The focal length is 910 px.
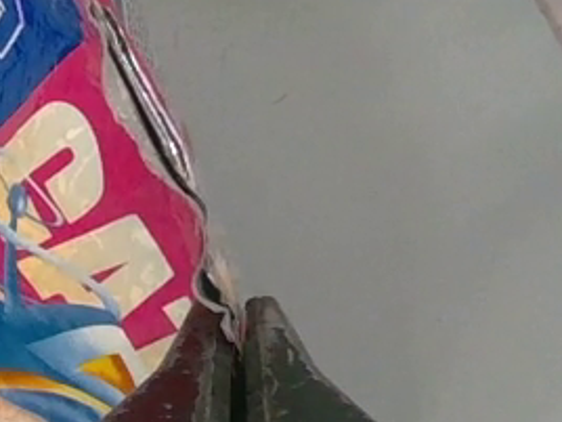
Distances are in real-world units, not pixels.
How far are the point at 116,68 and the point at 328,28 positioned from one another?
39.4 centimetres

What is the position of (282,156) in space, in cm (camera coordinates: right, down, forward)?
(0.0, -3.0, 49.4)

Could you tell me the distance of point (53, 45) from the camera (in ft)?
0.519

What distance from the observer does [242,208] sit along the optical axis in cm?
47.1

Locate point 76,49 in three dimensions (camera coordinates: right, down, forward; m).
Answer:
(-0.036, -0.028, 0.156)

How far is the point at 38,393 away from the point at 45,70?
7.0cm

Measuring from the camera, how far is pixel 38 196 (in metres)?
0.170

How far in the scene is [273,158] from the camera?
0.491 metres

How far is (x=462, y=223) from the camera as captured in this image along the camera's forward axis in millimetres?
547

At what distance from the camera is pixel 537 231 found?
57.9 cm

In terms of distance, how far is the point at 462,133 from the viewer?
569 mm

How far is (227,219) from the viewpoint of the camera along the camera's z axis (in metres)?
0.465

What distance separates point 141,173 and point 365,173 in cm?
37.0

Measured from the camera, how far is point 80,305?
0.172 m

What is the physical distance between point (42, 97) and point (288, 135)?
0.342 metres

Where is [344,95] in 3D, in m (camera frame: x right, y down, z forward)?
(0.036, -0.067, 0.528)

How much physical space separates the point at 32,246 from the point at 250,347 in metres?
0.072
